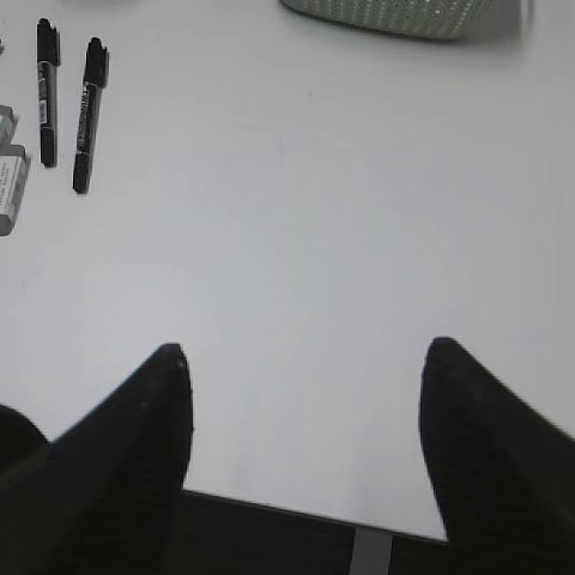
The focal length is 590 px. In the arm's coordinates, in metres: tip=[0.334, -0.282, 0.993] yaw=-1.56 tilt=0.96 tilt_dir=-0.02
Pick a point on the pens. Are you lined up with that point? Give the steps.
Pens: at (48, 98)
Spot straight below the gripper: (286, 526)
Error right in the picture ≈ -0.169 m
Error up in the picture ≈ 0.277 m
Picture right, in the arm's axes = (cos(yaw), sin(yaw)) = (cos(-1.56), sin(-1.56)) = (0.011, -1.000)
Picture up, in the arm's axes = (-sin(yaw), cos(yaw)) = (1.000, 0.011)
Move = error right · picture right + error up · picture up = -0.169 · (0.011, -1.000) + 0.277 · (1.000, 0.011) = (0.275, 0.172) m
New position = tip + move = (0.334, -0.282) + (0.275, 0.172) = (0.609, -0.110) m
Length of the move = √(0.275² + 0.172²) = 0.324 m
Lined up (within 0.02 m)? 0.324 ≥ 0.02, so no
